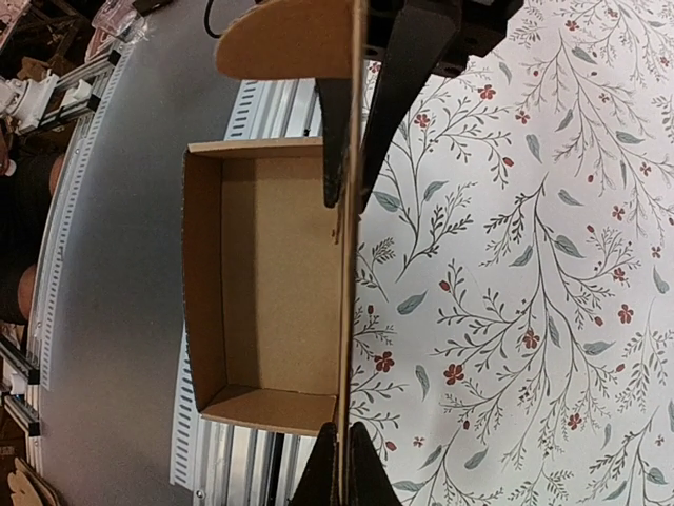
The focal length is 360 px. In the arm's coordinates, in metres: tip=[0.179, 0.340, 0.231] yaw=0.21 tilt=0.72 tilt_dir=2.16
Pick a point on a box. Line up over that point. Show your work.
Box: pixel (260, 248)
Where the gripper would land: (419, 365)
Gap right in the image: about -0.094 m
Gap up in the image: about 0.088 m
Image right, in the arm's axes = (cos(yaw), sin(yaw)) = (cos(0.21), sin(0.21)) = (0.978, 0.208)
Image up, in the arm's axes = (-sin(yaw), cos(yaw)) = (-0.208, 0.978)
Move = gap right * image right + gap up * image up = -0.094 * (0.978, 0.208) + 0.088 * (-0.208, 0.978) = (-0.110, 0.067) m
Goal = tip + move = (0.179, 0.340) + (-0.110, 0.067) = (0.069, 0.407) m
Length of the move = sqrt((-0.110)^2 + 0.067^2) = 0.129 m
Already lined up (within 0.02 m)? 0.129 >= 0.02, so no
